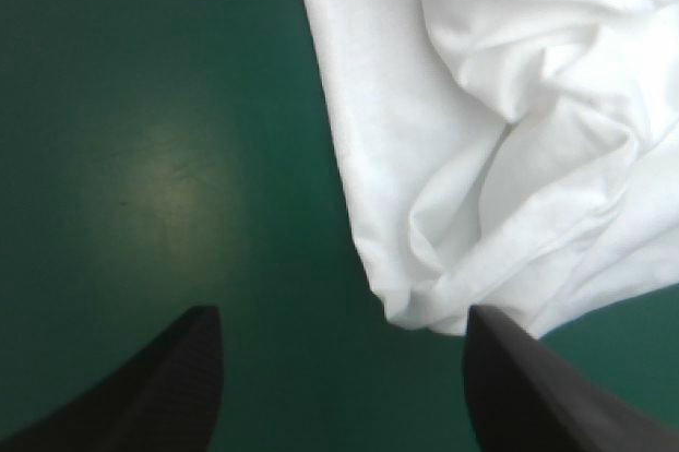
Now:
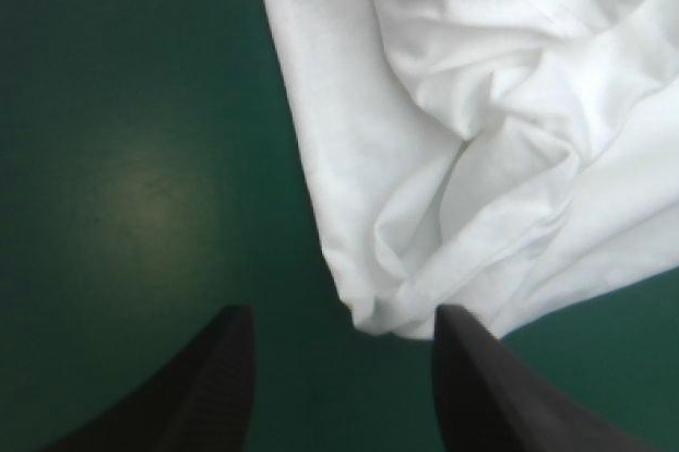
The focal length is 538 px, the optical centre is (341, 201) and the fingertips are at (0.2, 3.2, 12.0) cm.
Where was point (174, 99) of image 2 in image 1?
[203, 80]
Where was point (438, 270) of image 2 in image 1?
[481, 263]
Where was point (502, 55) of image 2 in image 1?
[555, 30]
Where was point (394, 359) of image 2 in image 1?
[427, 356]
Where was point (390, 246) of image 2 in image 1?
[425, 235]
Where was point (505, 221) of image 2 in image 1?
[555, 210]
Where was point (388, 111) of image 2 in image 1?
[426, 92]
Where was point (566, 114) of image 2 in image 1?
[625, 94]
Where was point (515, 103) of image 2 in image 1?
[569, 82]
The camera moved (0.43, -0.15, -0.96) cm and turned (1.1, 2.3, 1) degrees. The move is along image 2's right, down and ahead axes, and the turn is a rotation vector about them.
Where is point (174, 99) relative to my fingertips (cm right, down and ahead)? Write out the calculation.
In image 1: (203, 80)
Lens distortion: small
Corrected for the turn = (203, 80) rotated by (-1.1, -2.3, -1) degrees = (178, 92)
Shift in y = 92 − 99 = -7 px, too small to triangulate
Depth by eye ≈ 19.9 cm
Right of the camera = (x − centre x) × depth / focal length = (174 − 341) × 19.9 / 538 = -6.2 cm
Down from the camera = (y − centre y) × depth / focal length = (99 − 201) × 19.9 / 538 = -3.8 cm
Offset = (right, down, depth) − fingertips = (-6.2, -3.8, 19.9) − (0.2, 3.2, 12.0) = (-6.4, -7.0, 7.9) cm
Between the fingers? no
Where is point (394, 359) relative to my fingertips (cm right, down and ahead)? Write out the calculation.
In image 1: (427, 356)
Lens distortion: small
Corrected for the turn = (427, 356) rotated by (-1.1, -2.3, -1) degrees = (408, 365)
Shift in x = 408 − 394 = 14 px
Pixels from centre = 408 − 341 = 67 px
Depth = (focal length × move right − pixels from centre × move ahead) / shift = (538 × 0.43 − 67 × (-0.96)) / 14 = (231.34 − (-64.32)) / 14 = 295.66 / 14 = 21.1 cm
Right of the camera = (x − centre x) × depth / focal length = (394 − 341) × 21.1 / 538 = 2.1 cm
Down from the camera = (y − centre y) × depth / focal length = (359 − 201) × 21.1 / 538 = 6.2 cm
Offset = (right, down, depth) − fingertips = (2.1, 6.2, 21.1) − (0.2, 3.2, 12.0) = (1.9, 3.0, 9.1) cm
Between the fingers? no
